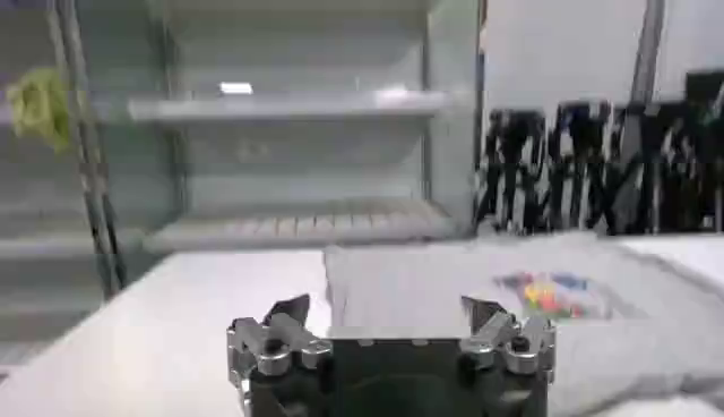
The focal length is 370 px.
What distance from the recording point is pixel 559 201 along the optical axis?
4.207ft

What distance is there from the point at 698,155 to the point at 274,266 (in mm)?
1546

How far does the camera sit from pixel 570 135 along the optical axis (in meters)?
1.327

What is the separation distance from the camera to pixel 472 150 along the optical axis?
3.270ft

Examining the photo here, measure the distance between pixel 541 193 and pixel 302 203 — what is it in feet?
2.784

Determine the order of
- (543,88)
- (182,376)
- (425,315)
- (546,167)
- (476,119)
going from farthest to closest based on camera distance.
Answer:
(543,88)
(546,167)
(476,119)
(425,315)
(182,376)

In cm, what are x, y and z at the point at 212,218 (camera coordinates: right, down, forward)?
(-50.9, 1.5, 125.8)

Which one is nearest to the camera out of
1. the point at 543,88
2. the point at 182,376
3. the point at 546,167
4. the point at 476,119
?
the point at 182,376

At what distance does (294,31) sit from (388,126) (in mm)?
479

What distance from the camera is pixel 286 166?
1.414m

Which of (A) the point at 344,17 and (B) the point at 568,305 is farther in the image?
(A) the point at 344,17

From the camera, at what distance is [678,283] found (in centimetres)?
56.6

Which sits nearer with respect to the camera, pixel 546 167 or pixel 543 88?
pixel 546 167

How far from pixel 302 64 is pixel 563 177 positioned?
100.5 centimetres

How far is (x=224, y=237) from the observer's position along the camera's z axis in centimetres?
107.0

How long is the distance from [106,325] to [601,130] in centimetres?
145.5

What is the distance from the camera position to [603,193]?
141.0cm

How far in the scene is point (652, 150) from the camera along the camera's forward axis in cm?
131.6

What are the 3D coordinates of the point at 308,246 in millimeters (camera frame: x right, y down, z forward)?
(-162, 97, 1107)

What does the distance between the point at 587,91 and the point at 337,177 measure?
4.121 feet

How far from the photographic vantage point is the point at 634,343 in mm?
420

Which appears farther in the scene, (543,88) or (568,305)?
(543,88)

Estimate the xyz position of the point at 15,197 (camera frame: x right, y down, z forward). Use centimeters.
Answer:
(-123.8, -5.6, 132.1)
